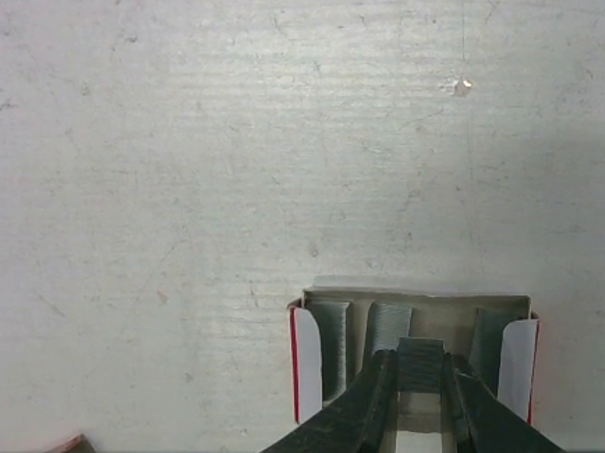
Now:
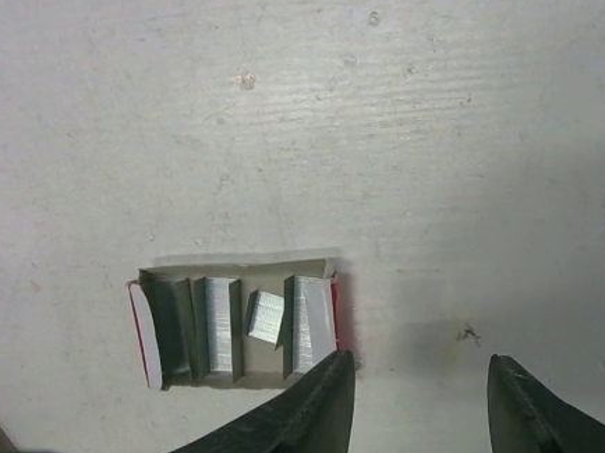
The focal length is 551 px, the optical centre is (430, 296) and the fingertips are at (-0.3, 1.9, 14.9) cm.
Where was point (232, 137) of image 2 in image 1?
[431, 148]
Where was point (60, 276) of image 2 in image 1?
[195, 289]
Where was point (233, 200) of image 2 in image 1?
[420, 219]
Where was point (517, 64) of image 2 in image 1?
out of view
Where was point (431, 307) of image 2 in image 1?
out of view
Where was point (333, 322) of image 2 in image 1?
[531, 365]
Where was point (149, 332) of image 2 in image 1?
[312, 361]
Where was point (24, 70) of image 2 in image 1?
[189, 48]
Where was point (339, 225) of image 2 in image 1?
[539, 257]
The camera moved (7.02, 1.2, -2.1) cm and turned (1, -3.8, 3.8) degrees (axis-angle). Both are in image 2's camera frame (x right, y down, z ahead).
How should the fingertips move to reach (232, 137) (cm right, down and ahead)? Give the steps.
In image 1: (431, 148)
Lens distortion: small
Without the rotation = (431, 148) rotated by (-1, 3.8, -3.8) degrees = (458, 157)
Parallax in x = 458 − 232 = 226 px
Pixels from centre = 458 − 430 = 28 px
Depth = (focal length × move right − pixels from centre × move ahead) / parallax = (551 × 7.02 − 28 × (-2.1)) / 226 = (3868.02 − (-58.8)) / 226 = 3926.82 / 226 = 17.4 cm
Right of the camera = (x − centre x) × depth / focal length = (232 − 430) × 17.4 / 551 = -6.3 cm
Down from the camera = (y − centre y) × depth / focal length = (137 − 296) × 17.4 / 551 = -5.0 cm
Offset = (right, down, depth) − fingertips = (-6.3, -5.0, 17.4) − (-0.3, 1.9, 14.9) = (-6.0, -6.9, 2.5) cm
Between the fingers? no
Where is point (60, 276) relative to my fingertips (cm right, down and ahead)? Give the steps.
In image 1: (195, 289)
Lens distortion: small
Without the rotation = (195, 289) rotated by (-1, 3.8, -3.8) degrees = (237, 313)
Parallax in x = 237 − 60 = 177 px
Pixels from centre = 237 − 430 = -193 px
Depth = (focal length × move right − pixels from centre × move ahead) / parallax = (551 × 7.02 − (-193) × (-2.1)) / 177 = (3868.02 − 405.3) / 177 = 3462.72 / 177 = 19.6 cm
Right of the camera ≈ -13.4 cm
Down from the camera ≈ -0.7 cm
Offset = (right, down, depth) − fingertips = (-13.4, -0.7, 19.6) − (-0.3, 1.9, 14.9) = (-13.1, -2.6, 4.7) cm
Between the fingers? no
